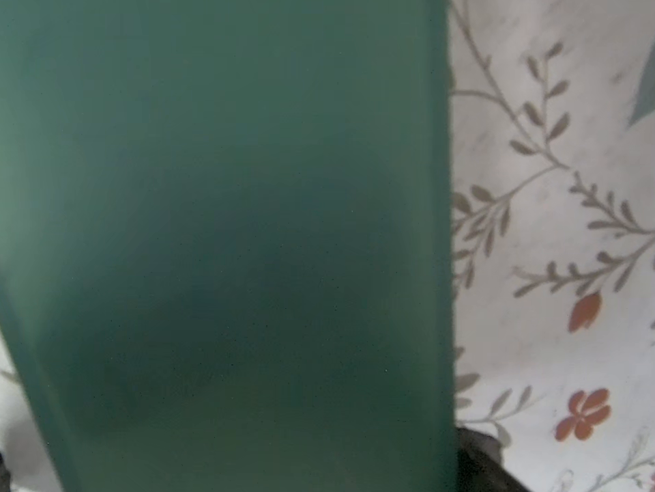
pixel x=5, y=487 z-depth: 3 in
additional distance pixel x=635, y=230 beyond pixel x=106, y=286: 2 in
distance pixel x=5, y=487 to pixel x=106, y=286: 2 in
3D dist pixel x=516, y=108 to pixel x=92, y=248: 4 in
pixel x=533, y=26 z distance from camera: 4 in
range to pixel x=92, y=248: 3 in
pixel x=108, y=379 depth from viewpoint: 3 in
